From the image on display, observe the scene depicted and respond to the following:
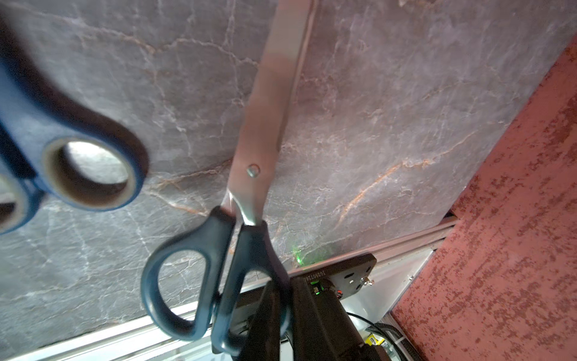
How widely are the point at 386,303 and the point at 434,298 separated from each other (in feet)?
0.287

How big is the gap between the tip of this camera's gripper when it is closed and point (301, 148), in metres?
0.078

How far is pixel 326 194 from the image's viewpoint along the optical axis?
0.547ft

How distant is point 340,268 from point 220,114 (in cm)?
20.6

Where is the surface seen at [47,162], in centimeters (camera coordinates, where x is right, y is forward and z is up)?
(-8.9, 7.6, 0.5)

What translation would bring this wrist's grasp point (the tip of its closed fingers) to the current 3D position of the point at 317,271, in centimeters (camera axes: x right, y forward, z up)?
(3.6, 13.0, -4.6)

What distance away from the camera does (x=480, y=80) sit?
17.9 cm

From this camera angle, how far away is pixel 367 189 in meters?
0.189

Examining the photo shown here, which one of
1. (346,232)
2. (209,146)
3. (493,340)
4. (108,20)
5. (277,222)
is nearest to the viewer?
(108,20)

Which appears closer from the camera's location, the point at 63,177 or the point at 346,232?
the point at 63,177

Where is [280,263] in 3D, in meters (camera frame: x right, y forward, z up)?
(-0.002, 0.087, -0.034)

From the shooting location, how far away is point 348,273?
0.240m

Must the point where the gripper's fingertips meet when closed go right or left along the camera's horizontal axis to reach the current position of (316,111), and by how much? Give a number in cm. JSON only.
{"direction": "right", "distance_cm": 1.9}

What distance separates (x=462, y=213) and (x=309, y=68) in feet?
1.304

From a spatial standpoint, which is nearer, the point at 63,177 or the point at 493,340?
the point at 63,177

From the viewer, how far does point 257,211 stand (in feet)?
0.254

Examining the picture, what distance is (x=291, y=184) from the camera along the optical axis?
0.145m

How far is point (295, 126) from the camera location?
4.81 inches

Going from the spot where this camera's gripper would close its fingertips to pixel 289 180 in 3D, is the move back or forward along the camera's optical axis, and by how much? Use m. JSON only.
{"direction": "forward", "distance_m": 0.046}

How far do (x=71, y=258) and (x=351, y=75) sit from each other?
0.177 m

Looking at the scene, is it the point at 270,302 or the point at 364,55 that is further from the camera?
the point at 364,55

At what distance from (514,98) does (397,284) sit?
31.3cm

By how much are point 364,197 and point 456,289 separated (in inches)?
13.13

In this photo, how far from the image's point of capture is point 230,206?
0.078 metres

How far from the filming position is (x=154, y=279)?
90mm

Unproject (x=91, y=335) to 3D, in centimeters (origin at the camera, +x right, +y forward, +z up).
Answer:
(-12.9, 13.5, -9.8)

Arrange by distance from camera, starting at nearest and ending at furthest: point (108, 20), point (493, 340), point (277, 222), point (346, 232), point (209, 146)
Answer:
point (108, 20) < point (209, 146) < point (277, 222) < point (346, 232) < point (493, 340)
